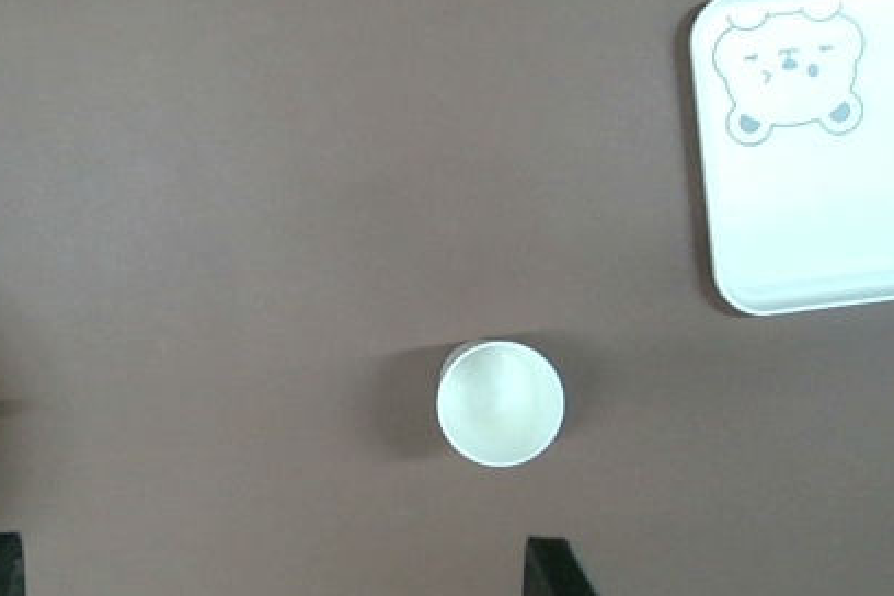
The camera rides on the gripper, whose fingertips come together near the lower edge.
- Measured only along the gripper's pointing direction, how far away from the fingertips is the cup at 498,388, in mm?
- About 384 mm.
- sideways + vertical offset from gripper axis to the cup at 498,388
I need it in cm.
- Right 12.1 cm / down 5.4 cm.
